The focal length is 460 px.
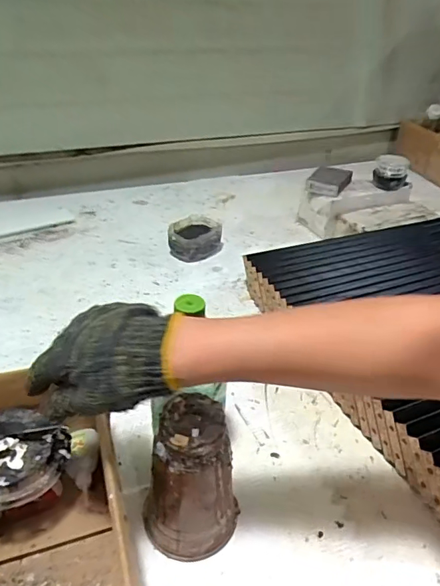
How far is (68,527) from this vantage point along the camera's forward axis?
0.450 meters

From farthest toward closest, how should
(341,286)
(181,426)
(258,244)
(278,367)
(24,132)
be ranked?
(24,132)
(258,244)
(341,286)
(181,426)
(278,367)

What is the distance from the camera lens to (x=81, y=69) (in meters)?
1.089

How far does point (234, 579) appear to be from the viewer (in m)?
0.437

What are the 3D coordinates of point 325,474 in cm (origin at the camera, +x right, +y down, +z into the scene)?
(12.0, 20.7, 53.0)

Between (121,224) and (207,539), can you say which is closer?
(207,539)

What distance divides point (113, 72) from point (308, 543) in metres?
1.085

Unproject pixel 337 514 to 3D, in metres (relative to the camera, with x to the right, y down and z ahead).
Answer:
(0.125, 0.234, 0.491)

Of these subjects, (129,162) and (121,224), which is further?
(129,162)

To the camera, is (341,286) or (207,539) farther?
(341,286)

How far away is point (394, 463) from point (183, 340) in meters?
0.349

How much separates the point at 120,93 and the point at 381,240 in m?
0.761

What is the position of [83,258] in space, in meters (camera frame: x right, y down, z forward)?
(-0.262, -0.067, 0.892)

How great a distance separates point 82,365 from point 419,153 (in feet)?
4.159

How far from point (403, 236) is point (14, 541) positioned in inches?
31.05

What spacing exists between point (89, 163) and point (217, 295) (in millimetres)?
600

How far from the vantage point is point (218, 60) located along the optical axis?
3.861ft

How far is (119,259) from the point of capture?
0.894 meters

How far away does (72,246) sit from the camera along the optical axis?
0.925 metres

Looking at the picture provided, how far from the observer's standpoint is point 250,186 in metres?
1.268

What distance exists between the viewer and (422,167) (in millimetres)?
1345

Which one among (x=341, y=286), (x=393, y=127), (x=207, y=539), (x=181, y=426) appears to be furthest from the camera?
(x=393, y=127)

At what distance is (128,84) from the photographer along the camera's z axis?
3.841 ft
